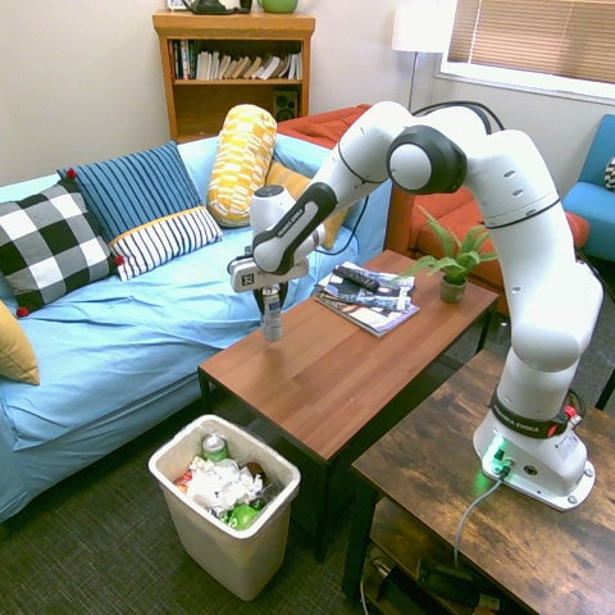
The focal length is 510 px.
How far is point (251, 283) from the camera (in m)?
1.225
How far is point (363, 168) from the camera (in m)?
0.875
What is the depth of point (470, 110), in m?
0.791
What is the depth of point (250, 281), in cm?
121.9
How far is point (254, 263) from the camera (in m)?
1.195
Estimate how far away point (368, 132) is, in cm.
84.2
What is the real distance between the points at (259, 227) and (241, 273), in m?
0.131
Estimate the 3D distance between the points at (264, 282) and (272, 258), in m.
0.221
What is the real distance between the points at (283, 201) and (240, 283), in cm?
23.7
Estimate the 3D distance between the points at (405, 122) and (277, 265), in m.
0.369
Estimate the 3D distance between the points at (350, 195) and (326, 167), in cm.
6.8
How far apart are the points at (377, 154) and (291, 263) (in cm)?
28.2
